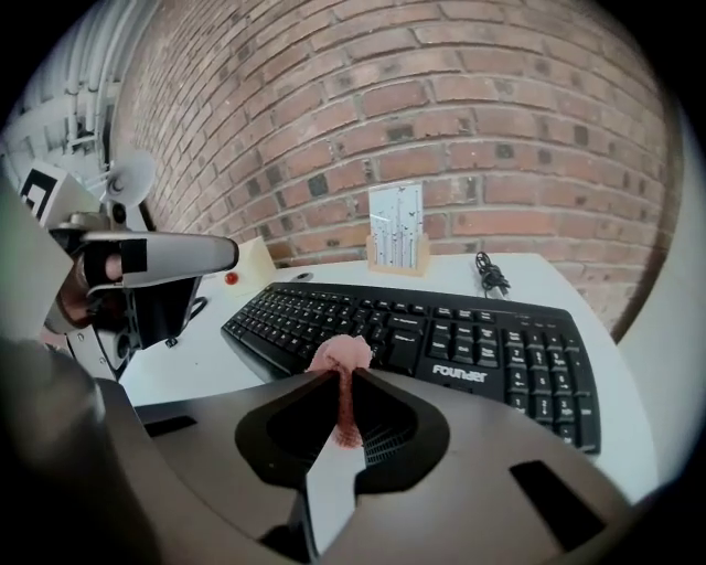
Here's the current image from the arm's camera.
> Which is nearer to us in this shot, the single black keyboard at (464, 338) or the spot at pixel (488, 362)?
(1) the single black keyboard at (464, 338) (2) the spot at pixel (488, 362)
2
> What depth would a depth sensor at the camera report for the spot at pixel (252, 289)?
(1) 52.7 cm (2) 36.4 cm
2
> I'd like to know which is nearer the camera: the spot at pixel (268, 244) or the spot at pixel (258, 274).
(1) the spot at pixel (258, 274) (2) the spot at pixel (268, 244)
1
